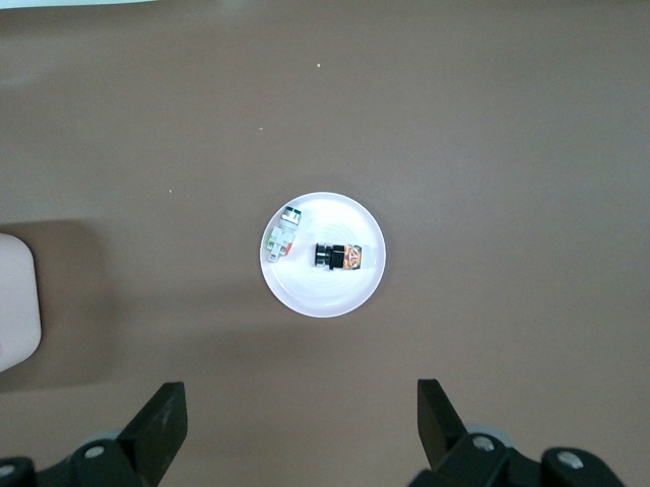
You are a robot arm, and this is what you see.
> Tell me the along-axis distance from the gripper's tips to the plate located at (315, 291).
42.8cm
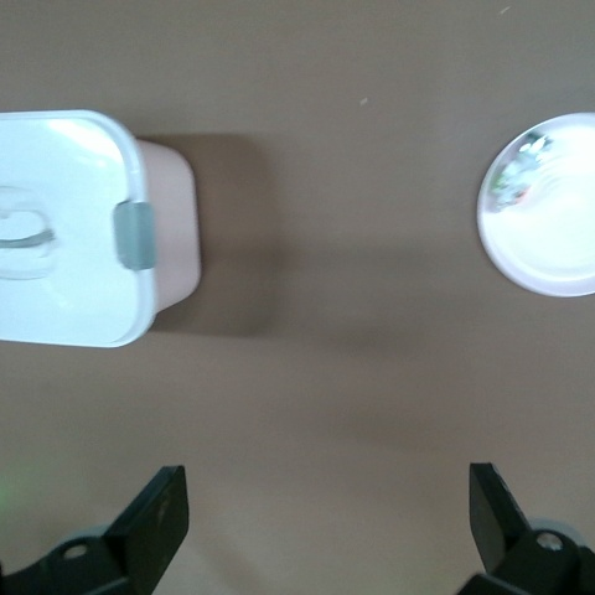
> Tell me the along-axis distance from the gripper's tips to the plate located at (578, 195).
35.3cm
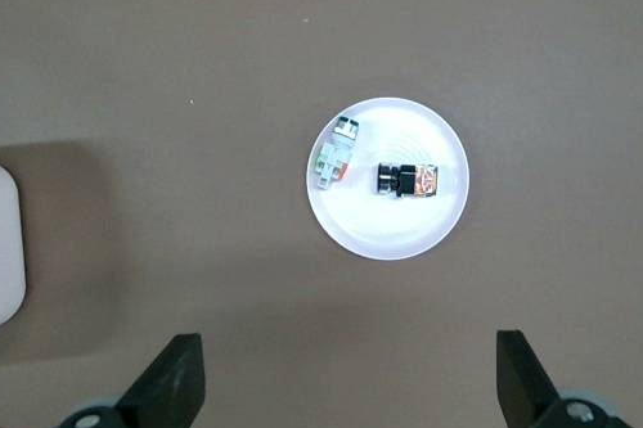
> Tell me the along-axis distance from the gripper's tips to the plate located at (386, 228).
41.1cm
